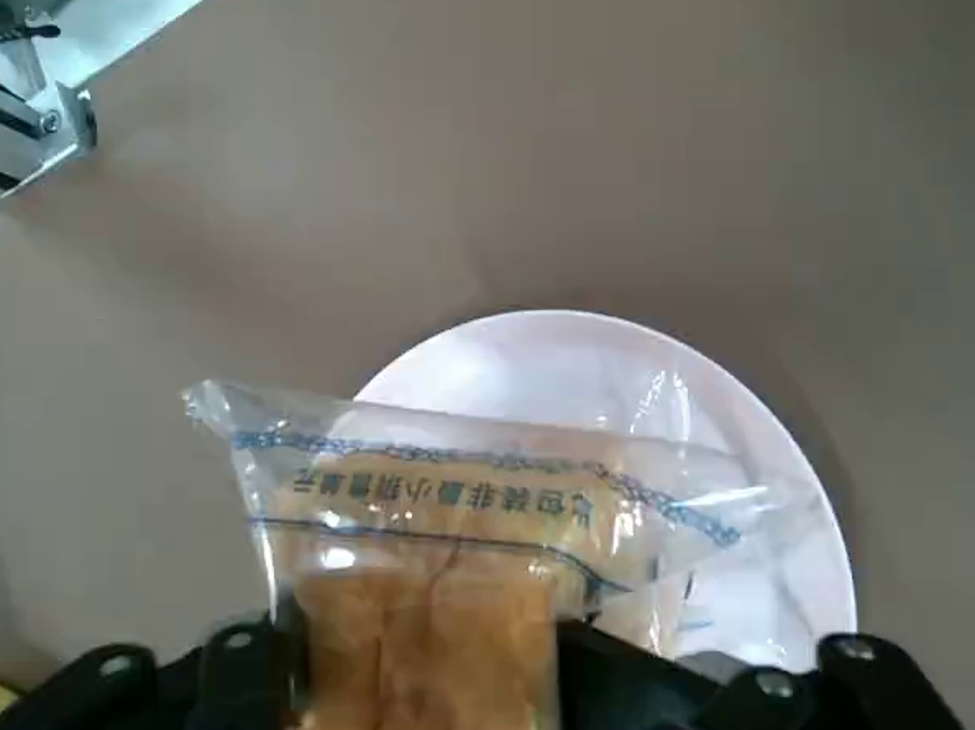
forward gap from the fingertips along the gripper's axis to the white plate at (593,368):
0.062 m.
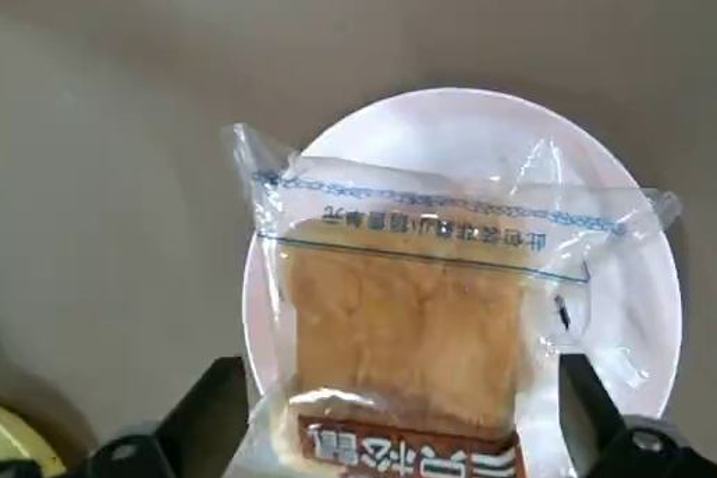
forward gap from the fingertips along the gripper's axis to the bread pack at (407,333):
0.023 m.
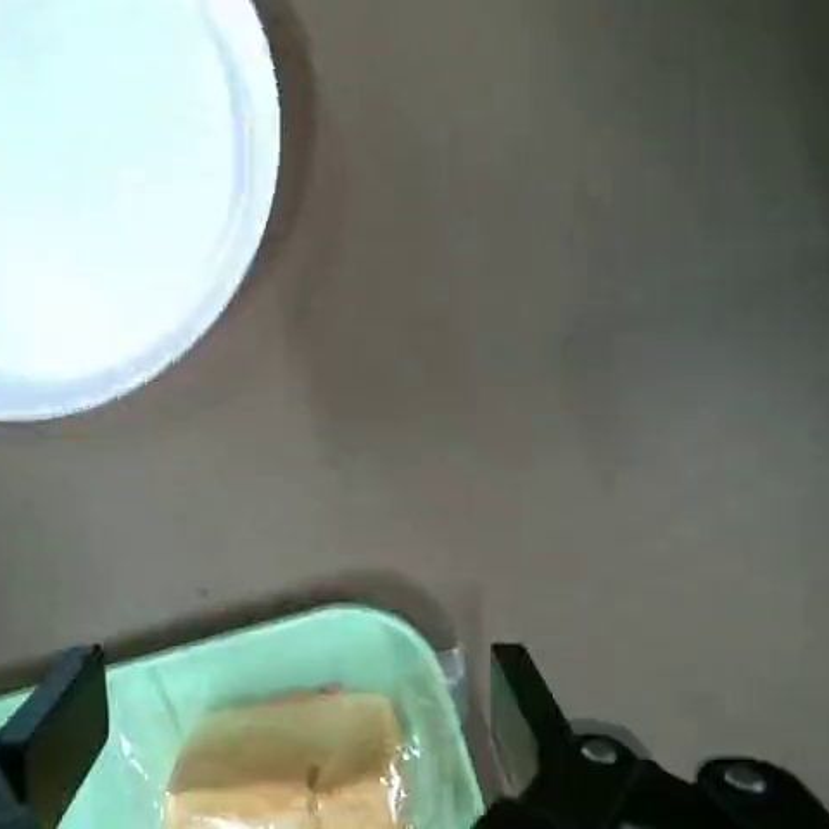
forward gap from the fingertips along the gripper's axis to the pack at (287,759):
0.055 m.
